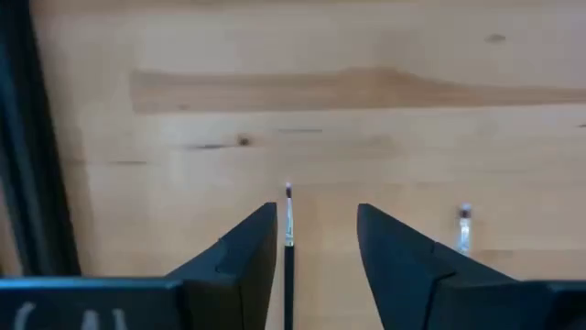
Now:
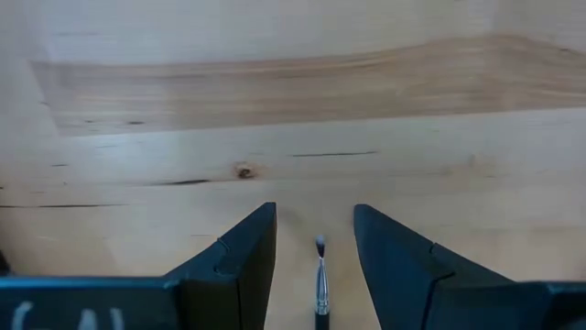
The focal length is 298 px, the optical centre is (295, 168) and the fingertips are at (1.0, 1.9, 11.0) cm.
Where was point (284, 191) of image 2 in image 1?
[269, 153]
